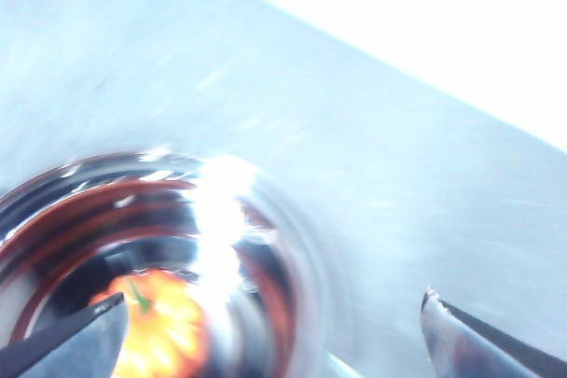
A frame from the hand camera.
What move in the gripper's own frame would carry the fingertips to the orange pumpkin seen at (160, 328)? It's 7.4 cm to the left, 8.9 cm down and 11.3 cm forward.
